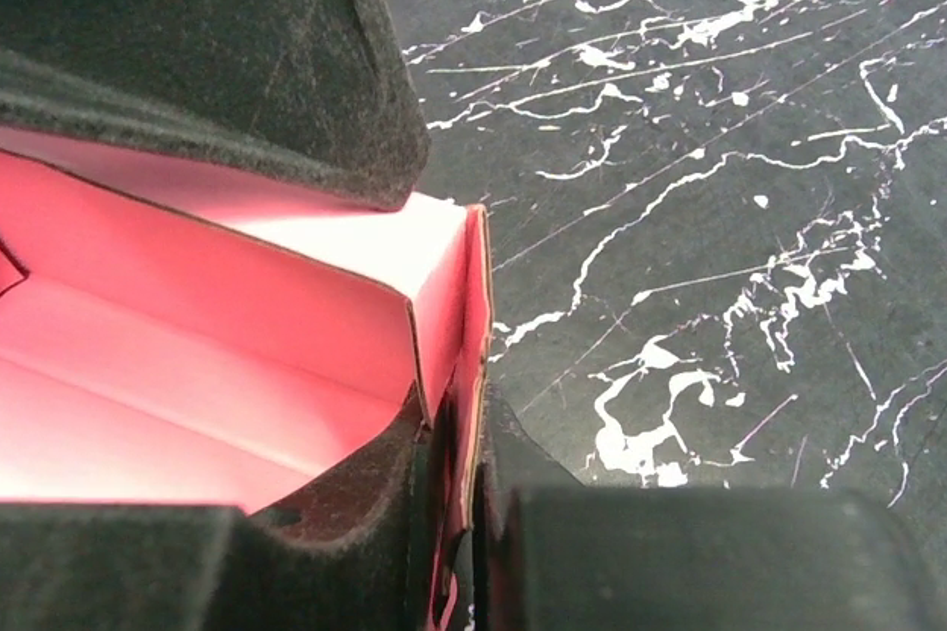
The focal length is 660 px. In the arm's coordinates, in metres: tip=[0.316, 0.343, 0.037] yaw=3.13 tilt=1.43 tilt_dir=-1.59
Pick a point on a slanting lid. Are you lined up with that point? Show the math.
Slanting lid: at (211, 55)
Spot straight below the gripper: (453, 397)
Error right in the picture ≈ -0.032 m
Error up in the picture ≈ 0.001 m
Picture right, in the arm's axes = (cos(yaw), sin(yaw)) = (cos(3.13), sin(3.13)) = (-1.000, 0.012)
Picture up, in the arm's axes = (-sin(yaw), cos(yaw)) = (-0.012, -1.000)
Move = error right · picture right + error up · picture up = -0.032 · (-1.000, 0.012) + 0.001 · (-0.012, -1.000) = (0.032, -0.001) m
Goal = tip + move = (0.316, 0.343) + (0.032, -0.001) = (0.348, 0.342) m
Distance to move = √(0.032² + (-0.001)²) = 0.032 m
Lined up (within 0.02 m)? 0.032 ≥ 0.02, so no
